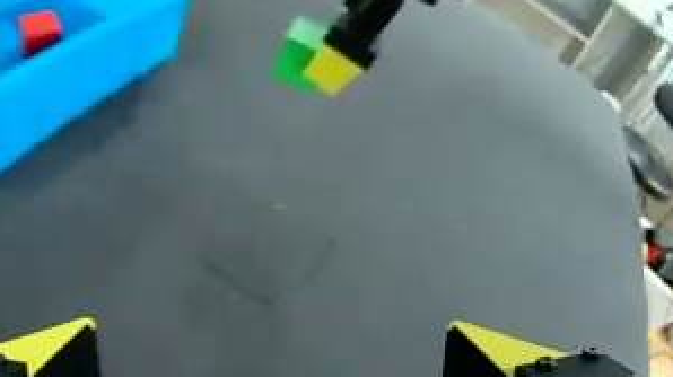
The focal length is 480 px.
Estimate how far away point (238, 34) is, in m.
0.451
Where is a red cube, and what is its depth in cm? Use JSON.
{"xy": [41, 30], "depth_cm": 32.1}
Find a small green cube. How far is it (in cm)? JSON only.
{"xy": [303, 39], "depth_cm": 26.6}
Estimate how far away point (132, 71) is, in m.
0.350
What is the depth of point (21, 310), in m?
0.214
